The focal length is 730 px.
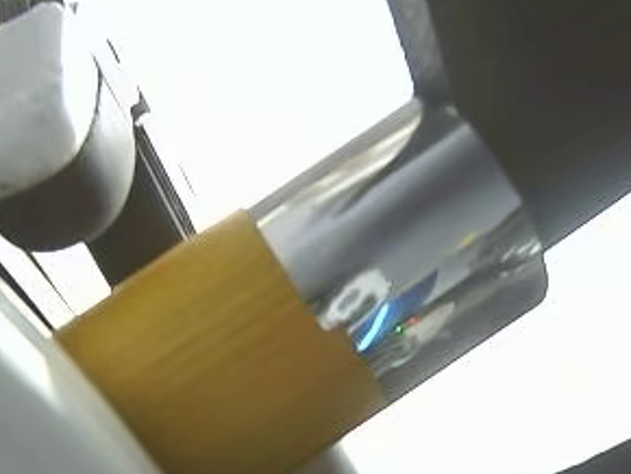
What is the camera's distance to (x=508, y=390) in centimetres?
57.8

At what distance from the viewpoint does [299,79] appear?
0.383 metres

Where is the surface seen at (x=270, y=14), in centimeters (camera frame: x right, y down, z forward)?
(-2.1, -9.9, 36.1)

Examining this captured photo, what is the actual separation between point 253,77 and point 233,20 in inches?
1.13

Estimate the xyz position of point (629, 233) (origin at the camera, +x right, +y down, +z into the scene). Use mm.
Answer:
(215, -2, 508)

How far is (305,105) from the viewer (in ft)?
1.286

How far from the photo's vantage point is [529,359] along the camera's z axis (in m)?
0.563

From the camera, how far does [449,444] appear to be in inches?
23.73

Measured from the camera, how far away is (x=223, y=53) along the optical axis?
366mm

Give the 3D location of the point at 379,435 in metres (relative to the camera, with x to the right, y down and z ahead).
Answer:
(0.052, 0.161, 0.575)

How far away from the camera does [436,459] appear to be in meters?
0.613

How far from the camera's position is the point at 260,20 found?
361mm

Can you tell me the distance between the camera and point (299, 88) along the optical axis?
38.5 centimetres
